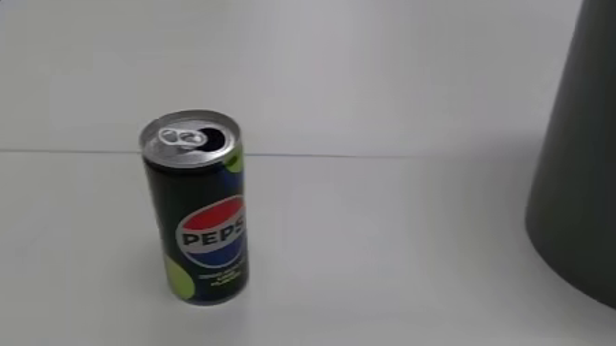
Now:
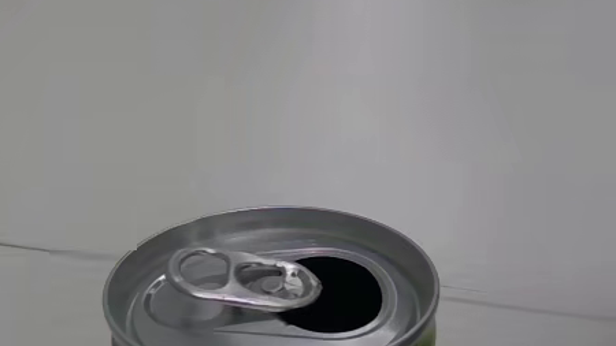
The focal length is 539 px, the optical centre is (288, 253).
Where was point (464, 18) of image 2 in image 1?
[361, 13]
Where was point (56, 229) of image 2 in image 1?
[119, 144]
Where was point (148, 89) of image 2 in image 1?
[156, 70]
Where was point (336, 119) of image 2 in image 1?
[278, 78]
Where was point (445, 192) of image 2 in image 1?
[346, 110]
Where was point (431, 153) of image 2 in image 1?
[338, 91]
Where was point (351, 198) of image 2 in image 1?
[290, 117]
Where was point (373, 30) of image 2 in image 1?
[299, 25]
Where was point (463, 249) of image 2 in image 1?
[355, 136]
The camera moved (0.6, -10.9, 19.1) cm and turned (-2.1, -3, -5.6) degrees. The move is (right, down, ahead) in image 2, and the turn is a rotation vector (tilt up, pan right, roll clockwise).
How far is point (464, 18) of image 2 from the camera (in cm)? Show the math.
In image 1: (361, 13)
Lens distortion: small
With the camera's turn undone = (361, 13) rotated by (2.1, 3, 5.6) degrees = (416, -4)
Disparity in x = 416 - 464 = -48 px
Pixels from centre = 416 - 288 = 128 px
Depth = (focal length * move right - pixels from centre * move ahead) / disparity = (539 * 0.6 - 128 * 19.1) / (-48) = (323.4 - 2444.8) / (-48) = -2121.4 / (-48) = 44.2 cm
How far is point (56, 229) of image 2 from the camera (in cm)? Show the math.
In image 1: (119, 144)
Lens distortion: small
With the camera's turn undone = (119, 144) rotated by (2.1, 3, 5.6) degrees = (160, 110)
Disparity in y = 110 - 229 = -119 px
Pixels from centre = 110 - 253 = -143 px
Depth = (focal length * move down - pixels from centre * move ahead) / disparity = (539 * (-10.9) - (-143) * 19.1) / (-119) = (-5875.1 - (-2731.3)) / (-119) = -3143.8 / (-119) = 26.4 cm
